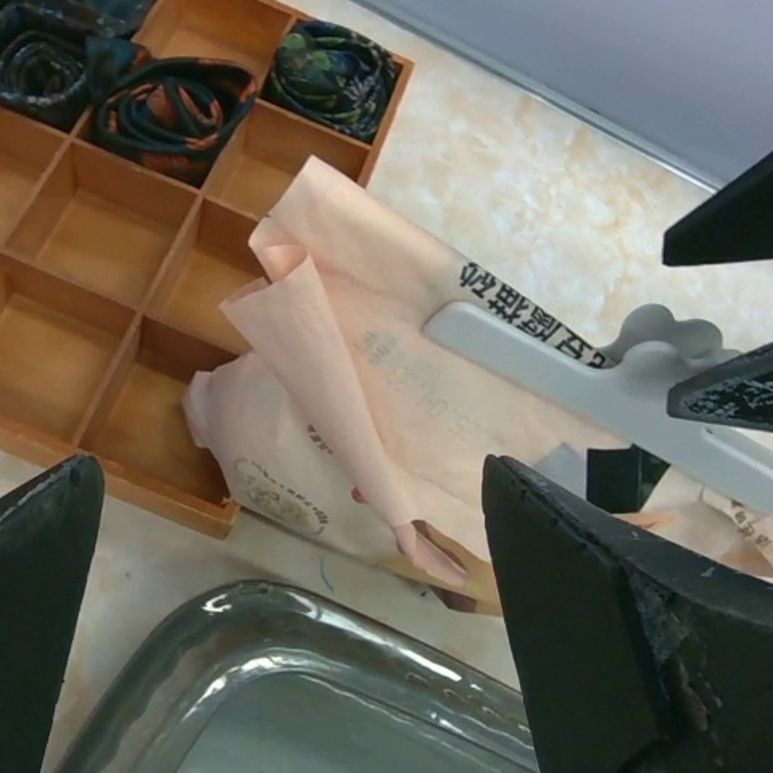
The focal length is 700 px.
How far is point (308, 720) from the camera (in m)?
0.36
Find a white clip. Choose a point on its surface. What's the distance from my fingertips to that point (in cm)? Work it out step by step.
Where the fingertips would meet: at (289, 477), depth ≈ 14.9 cm
White clip: at (664, 350), depth ≈ 21.2 cm
Ahead = object depth - fingertip depth = 21.2 - 14.9 = 6.3 cm
Right of the fingertips ≈ 11.5 cm
Down from the fingertips ≈ -3.0 cm
Straight-line distance = √(ahead² + right² + down²) = √(6.3² + 11.5² + (-3.0)²) = 13.5 cm
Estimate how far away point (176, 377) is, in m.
0.41
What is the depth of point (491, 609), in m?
0.34
